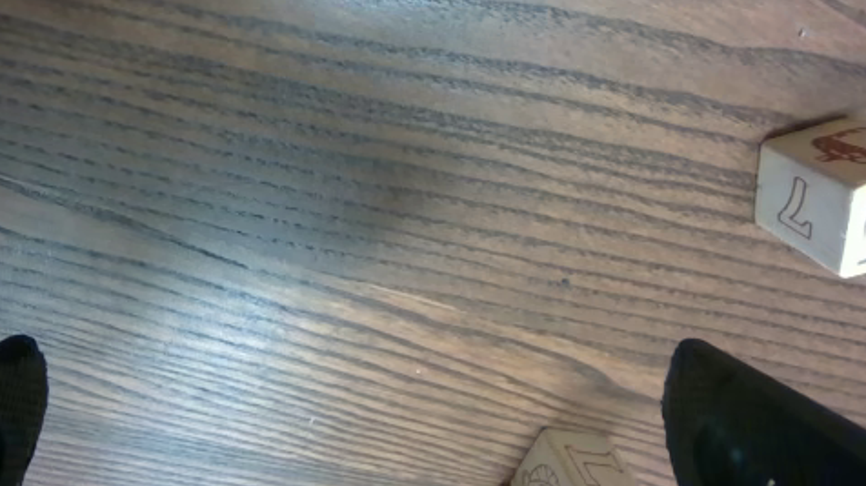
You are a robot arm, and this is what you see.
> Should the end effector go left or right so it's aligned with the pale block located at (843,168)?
right
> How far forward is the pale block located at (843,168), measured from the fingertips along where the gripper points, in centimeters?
7 centimeters
